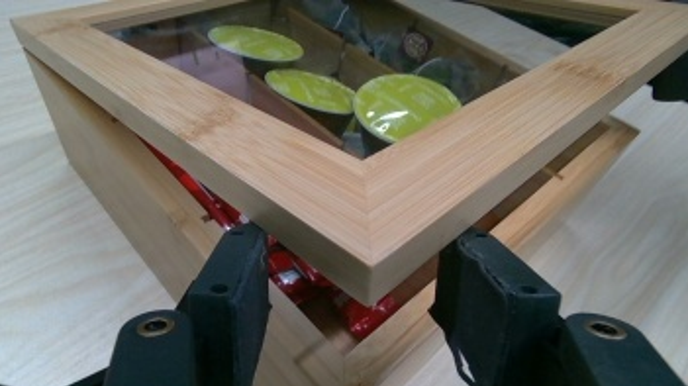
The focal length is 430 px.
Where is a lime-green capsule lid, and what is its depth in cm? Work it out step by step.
Position in the image: (251, 44)
Edges: (208, 34), (302, 53)
Apparent size = √((302 − 208)² + (53 − 34)²) = 96 px
Physical size ≈ 5.3 cm
Depth = focal length × physical size / apparent size = 430 × 5.3 / 96 = 23.7 cm
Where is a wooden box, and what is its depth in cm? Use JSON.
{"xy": [367, 214], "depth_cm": 8.2}
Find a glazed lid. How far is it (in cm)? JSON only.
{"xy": [400, 102], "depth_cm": 20.3}
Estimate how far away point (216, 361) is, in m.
0.073
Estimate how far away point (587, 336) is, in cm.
6.3
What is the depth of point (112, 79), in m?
0.140
